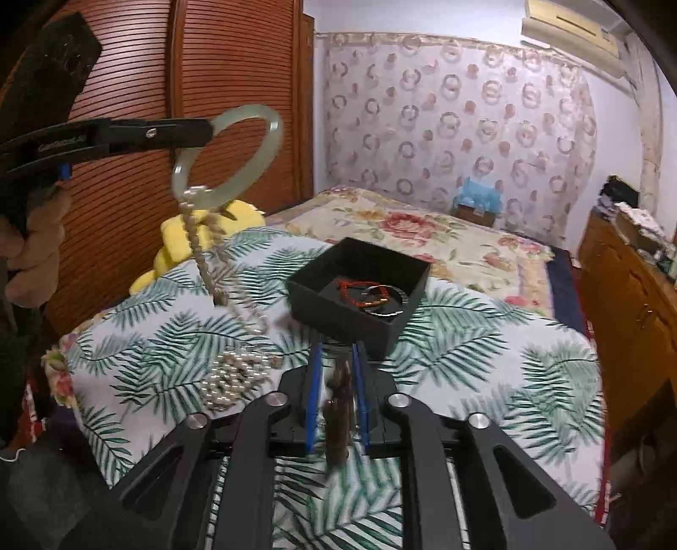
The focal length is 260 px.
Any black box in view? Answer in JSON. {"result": true}
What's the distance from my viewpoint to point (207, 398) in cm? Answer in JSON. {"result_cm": 20.9}
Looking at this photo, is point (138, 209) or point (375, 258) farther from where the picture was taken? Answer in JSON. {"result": "point (138, 209)"}
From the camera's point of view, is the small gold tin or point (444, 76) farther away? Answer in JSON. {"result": null}
